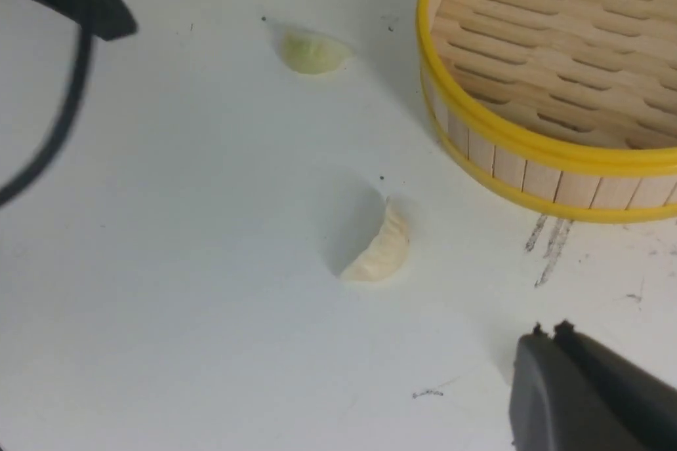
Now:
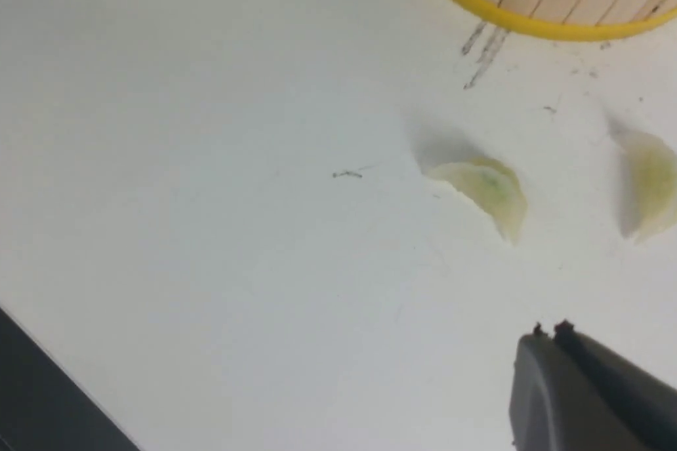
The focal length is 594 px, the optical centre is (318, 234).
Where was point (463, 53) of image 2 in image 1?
[527, 250]
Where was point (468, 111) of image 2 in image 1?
[545, 309]
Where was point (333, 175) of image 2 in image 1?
[412, 394]
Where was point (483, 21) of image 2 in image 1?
[543, 216]
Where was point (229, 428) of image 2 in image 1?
out of view
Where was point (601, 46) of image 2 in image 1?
[676, 222]
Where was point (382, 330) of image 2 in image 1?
out of view
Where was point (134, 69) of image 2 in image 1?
[216, 311]
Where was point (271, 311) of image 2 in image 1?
out of view
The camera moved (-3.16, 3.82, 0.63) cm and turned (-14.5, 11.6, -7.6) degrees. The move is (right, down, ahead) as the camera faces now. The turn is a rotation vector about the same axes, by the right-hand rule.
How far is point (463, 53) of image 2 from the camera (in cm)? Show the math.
In image 1: (527, 250)
Lens distortion: small
With the camera's turn undone = (527, 250) rotated by (14.5, -11.6, 7.6) degrees = (408, 119)
Shift in y = 119 − 53 = 66 px
Pixels from centre = 119 − 234 = -115 px
Depth = (focal length × move down − pixels from centre × move ahead) ÷ shift = (594 × 3.82 − (-115) × 0.63) ÷ 66 = (2269.08 − (-72.45)) ÷ 66 = 2341.53 ÷ 66 = 35.5 cm
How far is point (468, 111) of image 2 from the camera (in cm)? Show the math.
In image 1: (545, 309)
Lens distortion: small
With the camera's turn undone = (545, 309) rotated by (14.5, -11.6, 7.6) degrees = (413, 178)
Shift in y = 178 − 111 = 67 px
Pixels from centre = 178 − 234 = -56 px
Depth = (focal length × move down − pixels from centre × move ahead) ÷ shift = (594 × 3.82 − (-56) × 0.63) ÷ 67 = (2269.08 − (-35.28)) ÷ 67 = 2304.36 ÷ 67 = 34.4 cm
